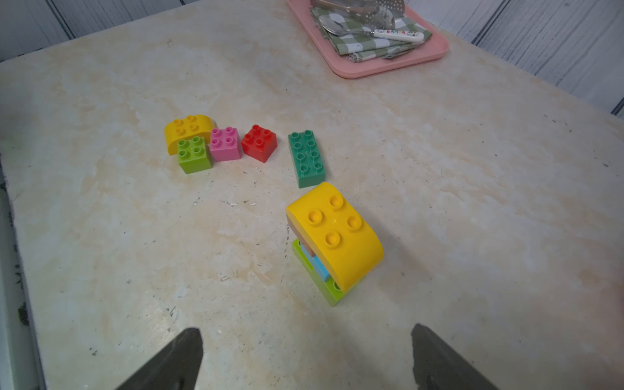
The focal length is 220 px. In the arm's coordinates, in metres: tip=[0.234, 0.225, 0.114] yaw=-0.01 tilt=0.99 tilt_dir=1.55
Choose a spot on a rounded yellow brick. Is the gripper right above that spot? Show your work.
Rounded yellow brick: pixel (334, 236)
Spot straight below the gripper: (308, 338)
Offset right in the picture ≈ 0.015 m
Offset up in the picture ≈ 0.045 m
Picture right, in the arm's axes = (cos(yaw), sin(yaw)) = (cos(-0.01), sin(-0.01)) = (1.000, -0.010)
Picture up, in the arm's axes = (-sin(yaw), cos(yaw)) = (0.010, 1.000)
Move = offset right · picture right + offset up · picture up = 0.015 · (1.000, -0.010) + 0.045 · (0.010, 1.000) = (0.015, 0.045) m
Target = tip + move = (0.234, 0.225) + (0.015, 0.045) = (0.249, 0.270) m
Length of the move = √(0.015² + 0.045²) = 0.047 m
Lined up (within 0.02 m)? 0.047 ≥ 0.02, so no
